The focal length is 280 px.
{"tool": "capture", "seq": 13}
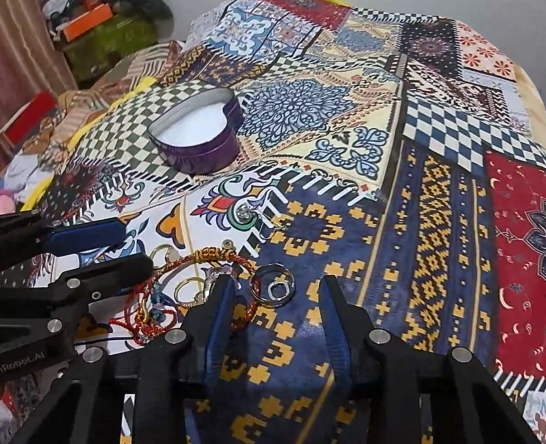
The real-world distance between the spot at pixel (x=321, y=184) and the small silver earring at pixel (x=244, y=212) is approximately 5 cm.
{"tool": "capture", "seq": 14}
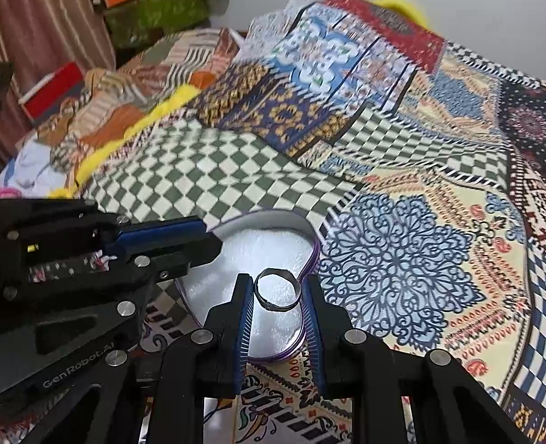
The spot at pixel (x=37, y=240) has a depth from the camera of 10 cm.
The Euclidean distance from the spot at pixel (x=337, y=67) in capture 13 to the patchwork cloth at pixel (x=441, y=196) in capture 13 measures 26 cm.
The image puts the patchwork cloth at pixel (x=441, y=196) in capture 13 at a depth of 18 cm.
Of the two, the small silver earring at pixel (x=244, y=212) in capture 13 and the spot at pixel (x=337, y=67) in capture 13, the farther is the spot at pixel (x=337, y=67) in capture 13.
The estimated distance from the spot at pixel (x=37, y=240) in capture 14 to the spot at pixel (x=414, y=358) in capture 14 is 16 cm.
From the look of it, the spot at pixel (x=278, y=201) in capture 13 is 17 cm from the camera.
